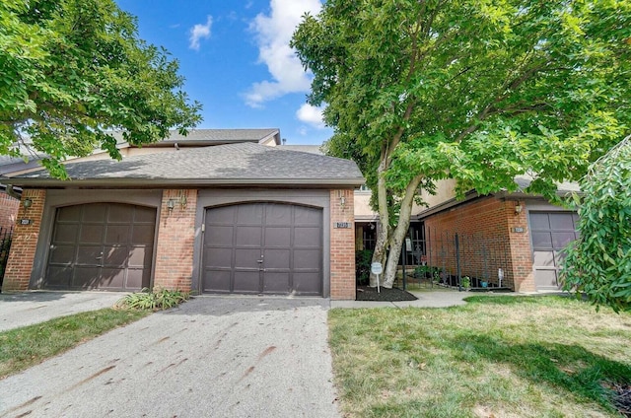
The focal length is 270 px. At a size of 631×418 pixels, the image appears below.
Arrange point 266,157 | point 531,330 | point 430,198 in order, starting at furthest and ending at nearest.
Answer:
1. point 430,198
2. point 266,157
3. point 531,330

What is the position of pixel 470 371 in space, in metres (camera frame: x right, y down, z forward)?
(1.74, 1.82, 3.02)

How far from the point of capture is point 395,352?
11.5 ft

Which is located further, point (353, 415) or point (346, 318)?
point (346, 318)

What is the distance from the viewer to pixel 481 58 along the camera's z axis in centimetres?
696

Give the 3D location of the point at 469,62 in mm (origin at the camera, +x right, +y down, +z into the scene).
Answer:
(4151, -3939, 7246)

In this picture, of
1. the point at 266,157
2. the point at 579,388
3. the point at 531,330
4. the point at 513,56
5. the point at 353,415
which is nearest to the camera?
the point at 353,415

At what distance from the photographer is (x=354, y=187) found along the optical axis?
7.10 metres

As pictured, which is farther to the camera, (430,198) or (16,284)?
(430,198)

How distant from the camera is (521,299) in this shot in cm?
685

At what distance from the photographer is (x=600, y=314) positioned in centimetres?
546

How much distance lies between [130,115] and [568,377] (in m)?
8.57

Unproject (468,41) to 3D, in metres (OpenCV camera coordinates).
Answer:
(3.73, -4.06, 6.55)

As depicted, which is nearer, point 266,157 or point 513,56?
point 513,56

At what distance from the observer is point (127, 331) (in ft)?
14.4

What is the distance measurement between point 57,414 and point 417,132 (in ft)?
31.0

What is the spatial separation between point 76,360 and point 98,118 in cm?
573

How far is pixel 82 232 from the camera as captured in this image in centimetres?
774

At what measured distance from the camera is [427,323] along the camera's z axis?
4664mm

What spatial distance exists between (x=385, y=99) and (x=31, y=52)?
22.2 ft

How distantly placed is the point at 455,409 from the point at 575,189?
11.1 meters

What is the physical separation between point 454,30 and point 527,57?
220 centimetres

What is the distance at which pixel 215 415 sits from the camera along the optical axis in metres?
2.32
